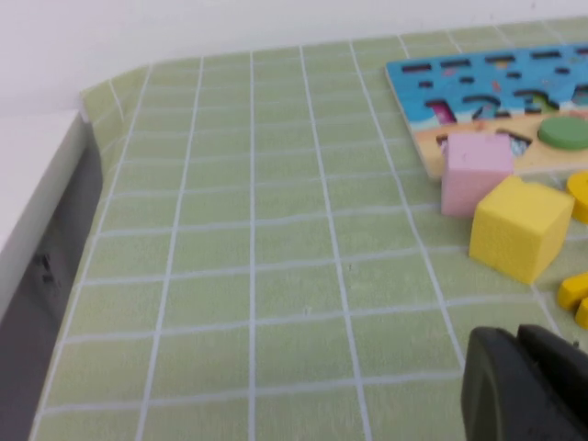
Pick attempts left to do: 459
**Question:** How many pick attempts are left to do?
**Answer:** 459 pick attempts

**Question:** Estimate the camera's range to point 528,286. Answer in cm.
**Answer:** 29.0 cm.

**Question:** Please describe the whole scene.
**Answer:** A pale green surface marked with a grid of light lines fills most of the view. Colourful toy-like pieces, including a pink block and a yellow block, sit along the right side near a blue board. A dark gripper shows in the bottom right corner, and a white ledge runs along the left edge.

**Question:** Can you tell how far point 209,254 is from the camera? Answer in cm.
**Answer:** 32.8 cm.

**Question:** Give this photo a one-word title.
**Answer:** Playtime

**Question:** distance from camera to point 20,252? Answer in cm.
**Answer:** 43.1 cm.

**Question:** How far from the camera would you say the yellow cube at 519,226 is? Answer in cm.
**Answer:** 27.4 cm.

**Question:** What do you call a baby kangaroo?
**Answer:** A joey

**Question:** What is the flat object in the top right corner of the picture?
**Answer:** It is a flat board with a blue section that has holes cut in it, much like a shape puzzle.

